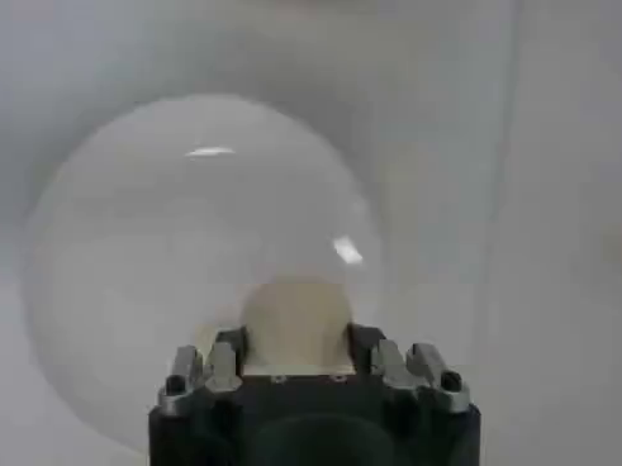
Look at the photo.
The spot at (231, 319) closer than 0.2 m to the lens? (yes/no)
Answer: no
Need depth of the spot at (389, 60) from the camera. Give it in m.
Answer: 0.390
